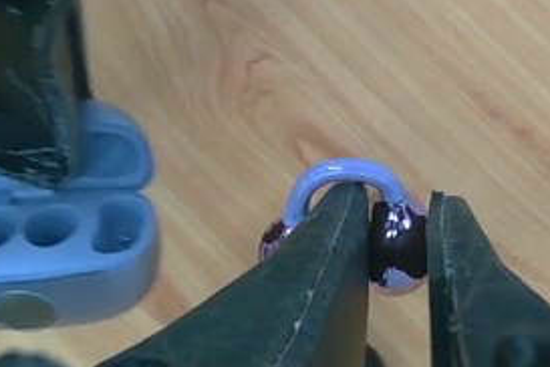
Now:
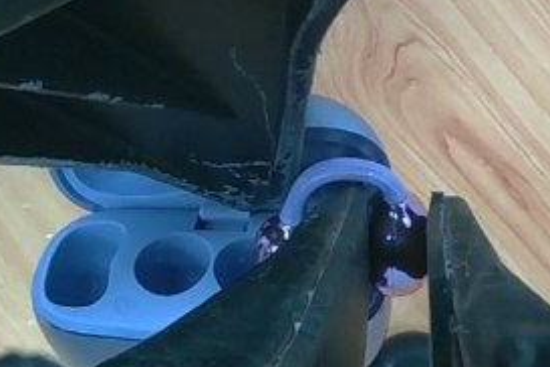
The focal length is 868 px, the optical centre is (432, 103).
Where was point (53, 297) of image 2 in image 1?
moved
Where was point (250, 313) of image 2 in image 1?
on the gripper
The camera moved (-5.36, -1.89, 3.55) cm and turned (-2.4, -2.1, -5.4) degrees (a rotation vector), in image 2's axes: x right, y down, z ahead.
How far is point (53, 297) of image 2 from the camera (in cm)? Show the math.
In image 1: it moved, so can't triangulate
Estimated depth: about 15.0 cm
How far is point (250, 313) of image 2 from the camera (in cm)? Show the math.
In image 1: it moves with the camera, so can't triangulate
Estimated depth: about 9.0 cm
